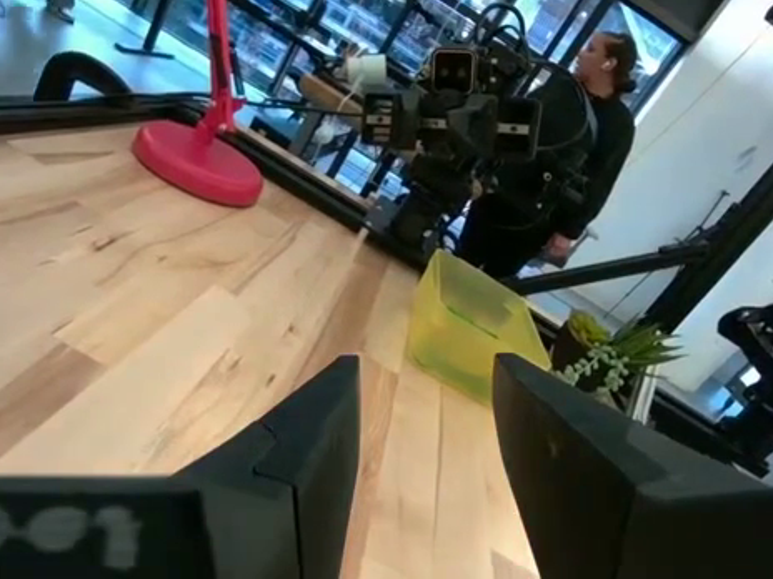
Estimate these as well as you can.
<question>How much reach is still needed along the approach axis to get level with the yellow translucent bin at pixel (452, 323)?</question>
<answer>Still 35.5 centimetres.</answer>
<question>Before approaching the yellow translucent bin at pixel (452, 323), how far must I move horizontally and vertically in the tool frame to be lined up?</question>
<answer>Move 5.1 centimetres to the right and 14.6 centimetres down.</answer>
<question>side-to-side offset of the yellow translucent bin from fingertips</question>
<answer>About 5.1 centimetres to the right.</answer>
